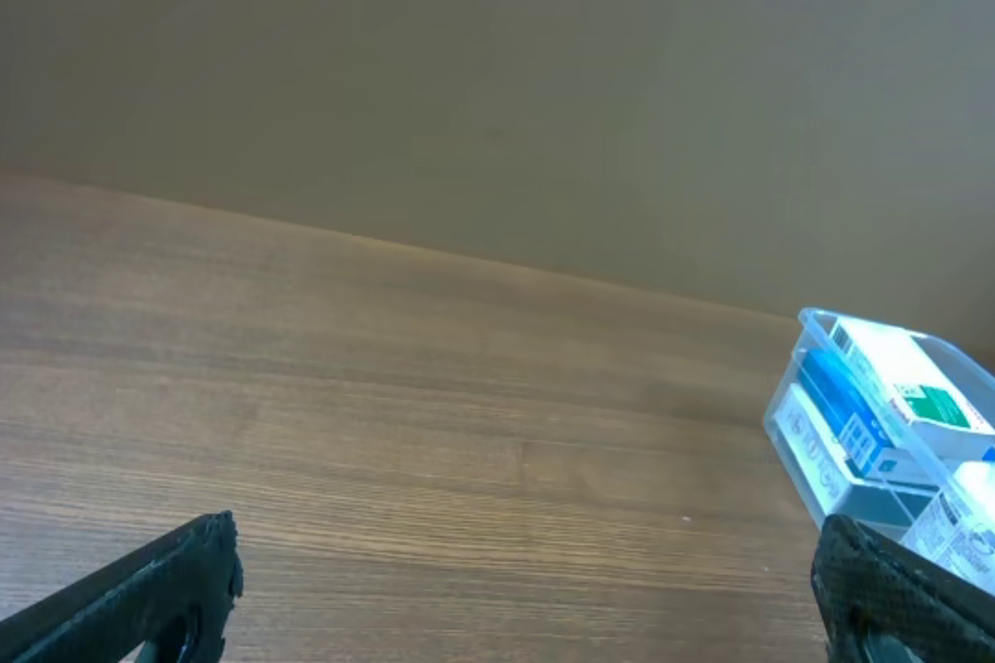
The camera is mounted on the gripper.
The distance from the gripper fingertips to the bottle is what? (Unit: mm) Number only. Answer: 291
